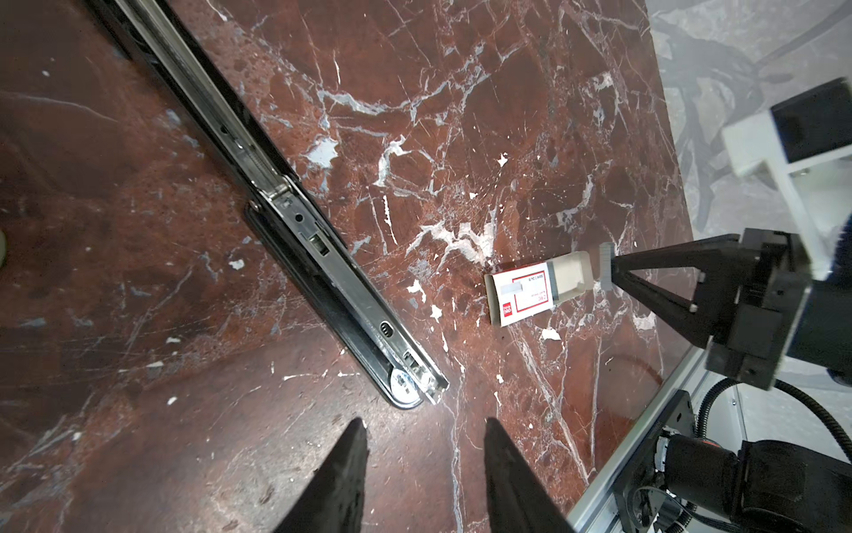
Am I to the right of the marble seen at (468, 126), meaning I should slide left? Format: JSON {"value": false}
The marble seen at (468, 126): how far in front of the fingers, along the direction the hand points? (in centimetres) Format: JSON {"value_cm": 20.8}
